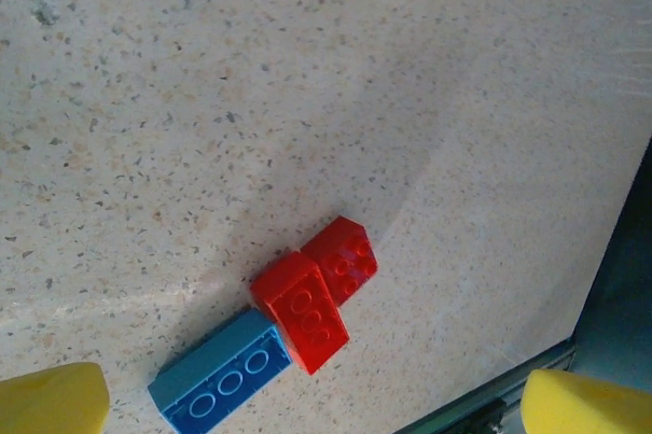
To back away from the blue lego brick at [219, 375], should the gripper move toward the right or left side of the image?
Answer: Right.
Which side edge, left or right, could the blue lego brick at [219, 375] reach only after the longer sideways trip?
Answer: Right.
